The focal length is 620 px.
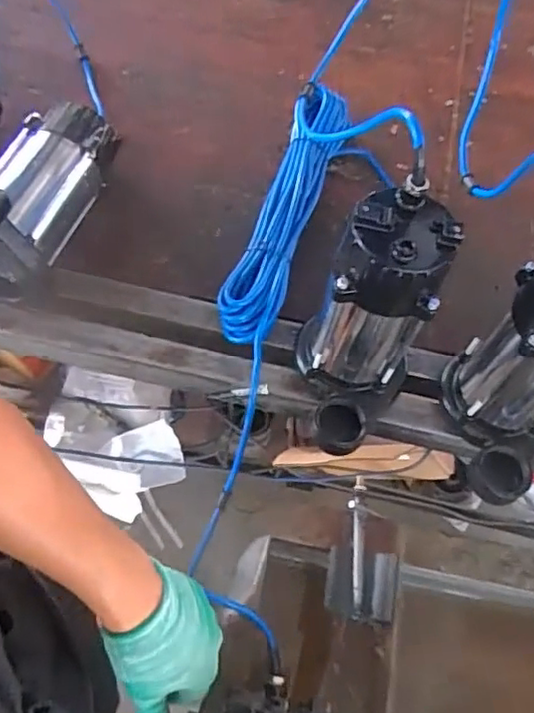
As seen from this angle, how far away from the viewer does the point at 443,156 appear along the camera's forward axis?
818mm

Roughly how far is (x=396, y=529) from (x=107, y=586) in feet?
0.917

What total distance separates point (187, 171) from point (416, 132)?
1.296ft

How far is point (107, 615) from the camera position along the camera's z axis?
43.8cm

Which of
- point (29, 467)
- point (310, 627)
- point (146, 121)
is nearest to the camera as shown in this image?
point (29, 467)

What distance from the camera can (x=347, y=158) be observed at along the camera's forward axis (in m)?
0.803

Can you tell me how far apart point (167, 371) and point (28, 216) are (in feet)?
0.707

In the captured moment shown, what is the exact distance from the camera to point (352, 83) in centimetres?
88.1

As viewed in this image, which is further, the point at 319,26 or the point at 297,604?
the point at 319,26

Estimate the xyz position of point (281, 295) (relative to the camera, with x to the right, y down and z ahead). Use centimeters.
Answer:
(1.5, -6.8, 68.2)

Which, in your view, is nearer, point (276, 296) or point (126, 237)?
point (276, 296)

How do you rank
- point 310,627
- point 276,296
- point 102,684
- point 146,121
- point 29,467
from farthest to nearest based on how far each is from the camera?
point 146,121, point 310,627, point 276,296, point 102,684, point 29,467

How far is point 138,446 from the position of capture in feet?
4.004

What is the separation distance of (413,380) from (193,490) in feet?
2.480

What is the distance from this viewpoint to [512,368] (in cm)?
57.2

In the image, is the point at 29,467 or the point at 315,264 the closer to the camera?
the point at 29,467

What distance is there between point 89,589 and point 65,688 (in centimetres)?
6.9

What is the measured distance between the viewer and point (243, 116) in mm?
828

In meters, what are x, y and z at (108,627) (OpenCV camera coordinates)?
(-0.115, 0.195, 0.439)

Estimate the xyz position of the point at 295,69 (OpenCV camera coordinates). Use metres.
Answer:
(0.038, -0.390, 0.843)

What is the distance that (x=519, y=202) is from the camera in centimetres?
82.0

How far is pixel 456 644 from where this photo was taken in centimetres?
76.4

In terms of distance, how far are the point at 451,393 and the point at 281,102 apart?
1.457 feet
